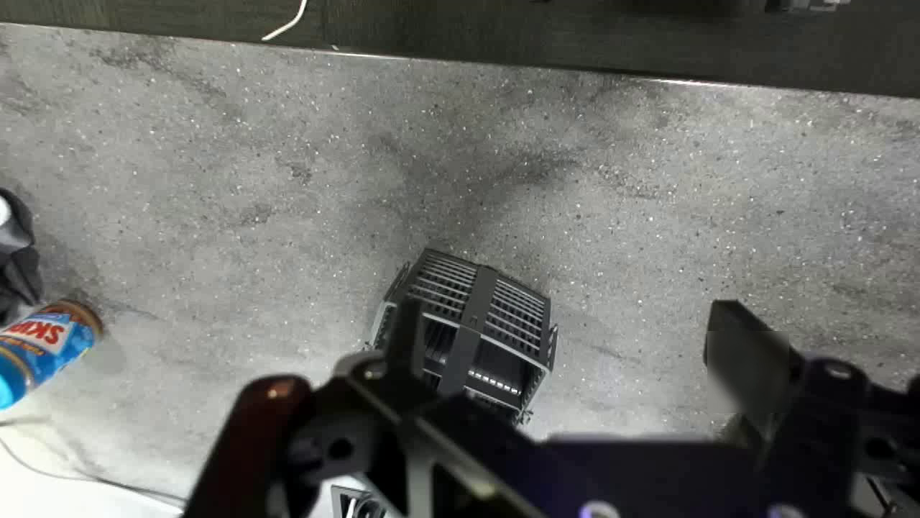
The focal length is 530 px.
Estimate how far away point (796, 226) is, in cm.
46.6
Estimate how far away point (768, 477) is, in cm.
7.6
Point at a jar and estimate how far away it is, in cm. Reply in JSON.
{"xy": [51, 349], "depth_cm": 62.4}
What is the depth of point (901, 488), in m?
0.114
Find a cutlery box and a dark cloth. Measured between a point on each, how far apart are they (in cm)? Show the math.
Cutlery box: pixel (506, 306), depth ≈ 49.2 cm
Dark cloth: pixel (18, 269), depth ≈ 66.3 cm
Offset across the image ≈ 60.0 cm
Depth offset = 66.3 − 49.2 = 17.1 cm
Straight-line distance = √(offset across the image² + depth offset²) = √(60.0² + 17.1²) = 62.4 cm
